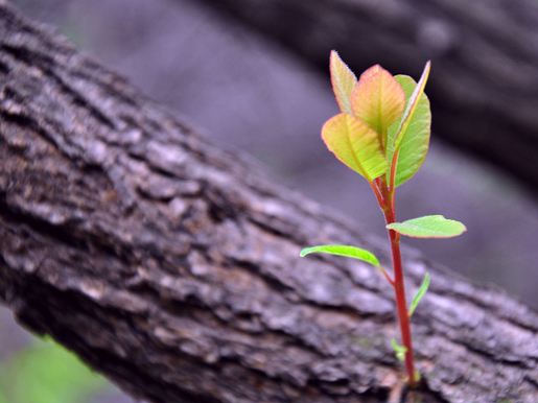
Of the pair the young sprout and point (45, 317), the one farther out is point (45, 317).
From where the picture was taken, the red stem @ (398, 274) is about 30.0 cm away.
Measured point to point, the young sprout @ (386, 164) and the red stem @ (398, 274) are 4.0 cm apart.
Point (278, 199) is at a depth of 37.4 cm.
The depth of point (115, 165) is 34.4 cm.
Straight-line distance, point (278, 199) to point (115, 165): 6.7 cm.
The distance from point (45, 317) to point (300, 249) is 9.6 cm.
